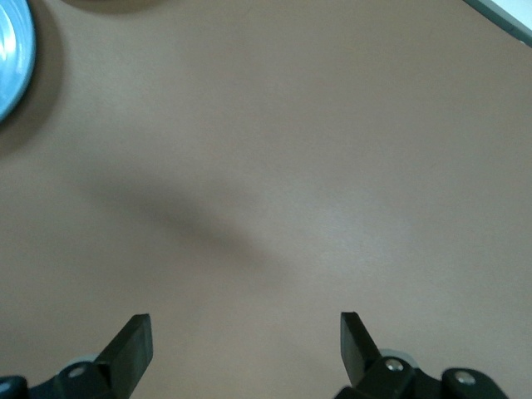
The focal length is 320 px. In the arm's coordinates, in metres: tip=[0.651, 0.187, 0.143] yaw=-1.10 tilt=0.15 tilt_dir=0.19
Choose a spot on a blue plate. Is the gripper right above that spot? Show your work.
Blue plate: at (17, 32)
Spot straight below the gripper: (248, 267)
Error right in the picture: about -0.208 m
Error up in the picture: about 0.220 m
Picture right, in the arm's axes = (cos(yaw), sin(yaw)) = (cos(-1.10), sin(-1.10)) = (0.454, -0.891)
Picture up, in the arm's axes = (-sin(yaw), cos(yaw)) = (0.891, 0.454)
Move = error right * picture right + error up * picture up = -0.208 * (0.454, -0.891) + 0.220 * (0.891, 0.454) = (0.102, 0.285) m
Goal = tip + move = (0.651, 0.187) + (0.102, 0.285) = (0.753, 0.472) m
Distance to move = sqrt(0.102^2 + 0.285^2) = 0.303 m
Lined up (within 0.02 m)? 0.303 >= 0.02, so no
